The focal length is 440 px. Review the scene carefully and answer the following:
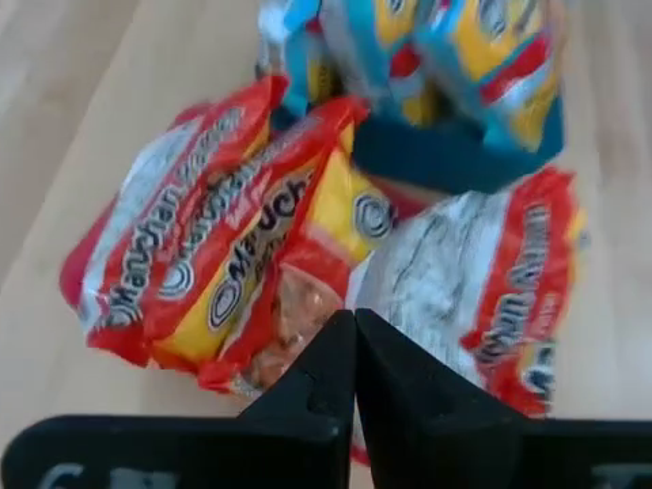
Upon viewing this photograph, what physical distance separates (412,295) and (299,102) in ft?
0.429

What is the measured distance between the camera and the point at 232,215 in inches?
6.52

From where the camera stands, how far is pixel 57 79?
298 mm

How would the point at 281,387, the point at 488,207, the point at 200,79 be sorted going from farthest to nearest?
the point at 200,79, the point at 488,207, the point at 281,387

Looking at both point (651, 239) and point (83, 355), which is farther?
point (651, 239)

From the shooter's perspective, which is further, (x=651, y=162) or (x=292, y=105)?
(x=651, y=162)

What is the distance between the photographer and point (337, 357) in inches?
3.02

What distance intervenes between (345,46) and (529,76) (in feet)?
0.321

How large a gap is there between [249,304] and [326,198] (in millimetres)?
55

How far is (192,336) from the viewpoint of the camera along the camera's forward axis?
15.3cm

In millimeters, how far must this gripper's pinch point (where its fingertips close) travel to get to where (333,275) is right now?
72

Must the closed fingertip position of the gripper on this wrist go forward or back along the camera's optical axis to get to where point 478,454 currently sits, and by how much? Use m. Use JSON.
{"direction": "back", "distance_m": 0.067}

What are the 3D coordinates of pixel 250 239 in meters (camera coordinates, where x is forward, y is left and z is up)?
(0.169, 0.029, 0.002)

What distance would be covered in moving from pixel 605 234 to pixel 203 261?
301 mm

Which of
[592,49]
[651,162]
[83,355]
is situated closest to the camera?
[83,355]

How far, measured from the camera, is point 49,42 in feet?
1.012

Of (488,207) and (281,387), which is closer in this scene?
(281,387)

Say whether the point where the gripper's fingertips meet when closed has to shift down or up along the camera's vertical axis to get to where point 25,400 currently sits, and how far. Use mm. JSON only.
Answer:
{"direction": "down", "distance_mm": 61}

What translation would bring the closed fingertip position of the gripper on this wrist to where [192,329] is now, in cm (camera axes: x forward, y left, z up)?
(4.3, 5.3, -1.0)

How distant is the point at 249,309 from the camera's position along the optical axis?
0.551 ft

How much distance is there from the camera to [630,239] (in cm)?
33.0

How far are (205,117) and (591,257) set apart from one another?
0.280 metres

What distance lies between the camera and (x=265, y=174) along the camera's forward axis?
173 millimetres

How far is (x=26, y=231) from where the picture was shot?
255 millimetres

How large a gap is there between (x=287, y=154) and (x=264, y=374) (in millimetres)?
87

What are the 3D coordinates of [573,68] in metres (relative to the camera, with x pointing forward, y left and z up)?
(0.391, -0.216, 0.154)

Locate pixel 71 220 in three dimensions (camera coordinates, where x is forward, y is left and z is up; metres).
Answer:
(0.262, 0.156, 0.014)
